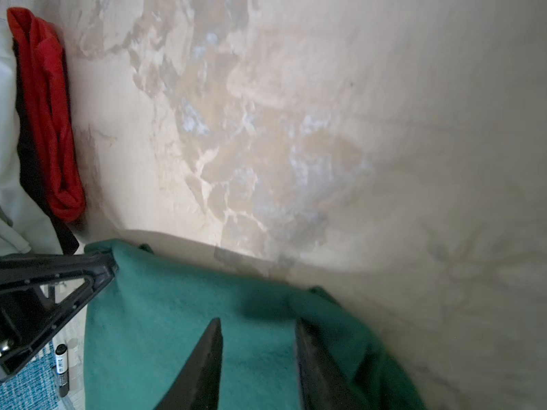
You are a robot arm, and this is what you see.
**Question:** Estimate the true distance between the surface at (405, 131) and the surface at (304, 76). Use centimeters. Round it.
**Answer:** 4

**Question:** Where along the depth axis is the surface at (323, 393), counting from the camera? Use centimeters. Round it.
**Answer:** 6

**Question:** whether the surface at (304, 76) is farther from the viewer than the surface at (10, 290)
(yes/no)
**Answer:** no

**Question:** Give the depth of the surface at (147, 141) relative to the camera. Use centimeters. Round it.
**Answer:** 15

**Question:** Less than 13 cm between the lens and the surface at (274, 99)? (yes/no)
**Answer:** yes

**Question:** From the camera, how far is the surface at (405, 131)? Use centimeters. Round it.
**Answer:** 7

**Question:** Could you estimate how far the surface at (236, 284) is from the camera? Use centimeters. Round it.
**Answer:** 11

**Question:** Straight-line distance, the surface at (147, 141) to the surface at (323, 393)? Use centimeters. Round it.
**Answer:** 16

